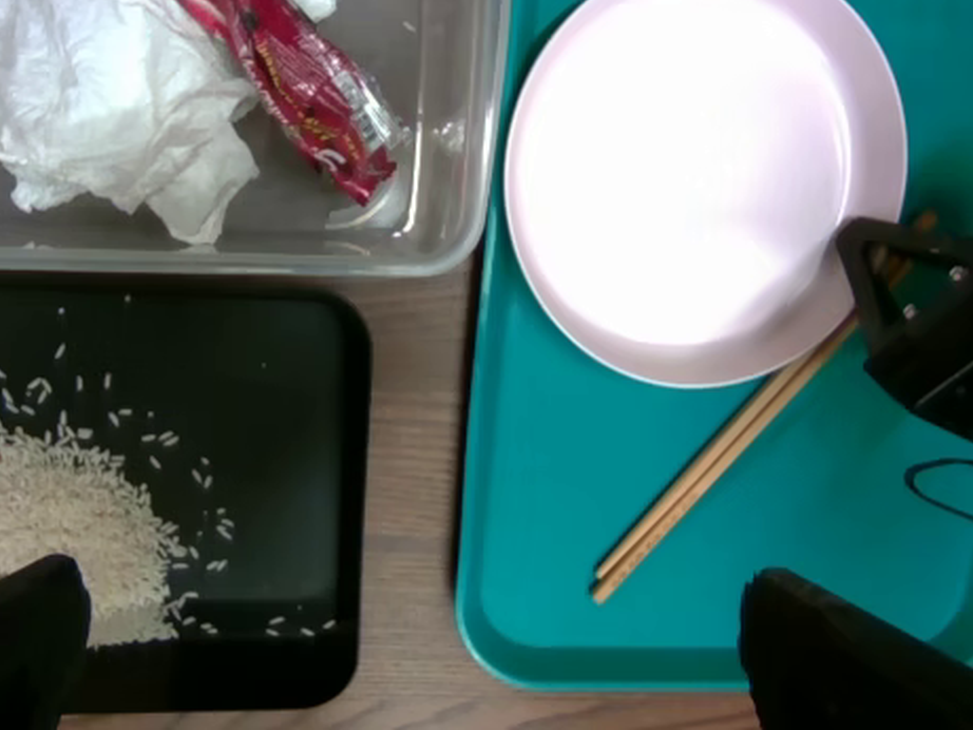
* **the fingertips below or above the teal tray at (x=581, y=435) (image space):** below
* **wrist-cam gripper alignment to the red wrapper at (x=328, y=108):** 3.5 centimetres to the left / 4.0 centimetres up
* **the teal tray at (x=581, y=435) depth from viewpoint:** 33.4 centimetres
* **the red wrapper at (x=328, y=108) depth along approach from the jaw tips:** 21.1 centimetres
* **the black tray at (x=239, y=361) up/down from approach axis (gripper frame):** 6.8 centimetres down
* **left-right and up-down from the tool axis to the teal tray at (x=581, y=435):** 8.0 centimetres to the right / 11.1 centimetres down
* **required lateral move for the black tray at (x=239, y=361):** left
